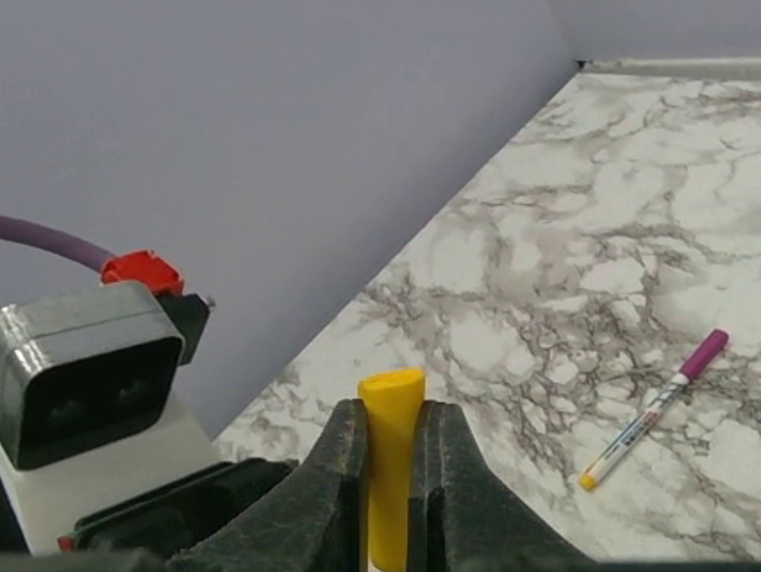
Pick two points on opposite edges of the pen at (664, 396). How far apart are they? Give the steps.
Actual span ≈ 14.1 cm
Edge pixels: (583, 487), (724, 332)
Apparent span = √((724 - 583)² + (487 - 332)²) = 210 px
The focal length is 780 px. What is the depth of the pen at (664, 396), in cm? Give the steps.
Depth = focal length × actual span / apparent span = 780 × 14.1 / 210 = 52.4 cm
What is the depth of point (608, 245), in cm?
65.4
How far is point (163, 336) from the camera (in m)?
0.200
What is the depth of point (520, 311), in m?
0.654
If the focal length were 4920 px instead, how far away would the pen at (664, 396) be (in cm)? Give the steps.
Depth = focal length × actual span / apparent span = 4920 × 14.1 / 210 = 330.3 cm
